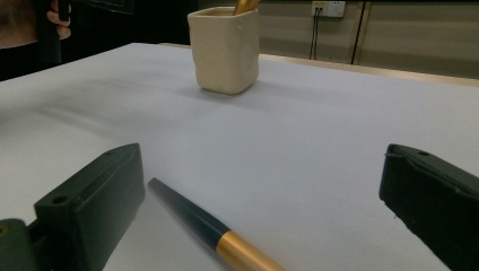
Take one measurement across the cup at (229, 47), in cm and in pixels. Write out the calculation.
Real size ≈ 9.8 cm
Opposite edges: (191, 47), (259, 47)
Size in the image = 259 - 191 = 68 px
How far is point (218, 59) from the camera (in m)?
0.333
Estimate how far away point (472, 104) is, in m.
0.305
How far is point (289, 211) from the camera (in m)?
0.187
